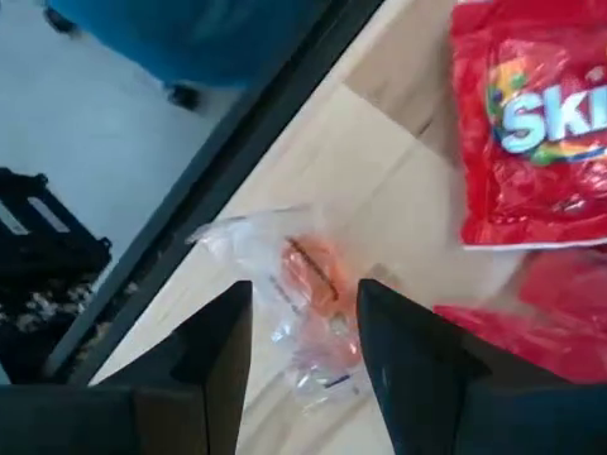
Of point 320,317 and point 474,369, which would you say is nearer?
point 474,369

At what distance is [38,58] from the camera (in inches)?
32.78

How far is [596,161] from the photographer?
0.385ft

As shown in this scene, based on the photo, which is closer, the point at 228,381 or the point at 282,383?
the point at 228,381

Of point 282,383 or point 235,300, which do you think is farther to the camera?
point 282,383

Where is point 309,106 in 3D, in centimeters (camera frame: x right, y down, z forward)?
(0.2, -4.1, 14.1)

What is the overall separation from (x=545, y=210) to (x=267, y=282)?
0.289ft

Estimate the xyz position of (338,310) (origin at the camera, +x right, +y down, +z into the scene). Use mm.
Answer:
(11, 28, 139)

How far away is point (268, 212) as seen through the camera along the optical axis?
0.144 metres

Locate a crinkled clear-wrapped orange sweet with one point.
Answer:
[311, 295]

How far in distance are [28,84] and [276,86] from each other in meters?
0.950

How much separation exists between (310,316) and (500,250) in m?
0.063

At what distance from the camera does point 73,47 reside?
2.642 feet

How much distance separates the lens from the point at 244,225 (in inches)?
5.76

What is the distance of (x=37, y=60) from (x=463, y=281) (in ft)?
3.322

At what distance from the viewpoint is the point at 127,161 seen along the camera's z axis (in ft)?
2.553

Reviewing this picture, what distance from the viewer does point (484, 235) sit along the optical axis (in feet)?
0.414

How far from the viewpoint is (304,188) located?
0.464ft
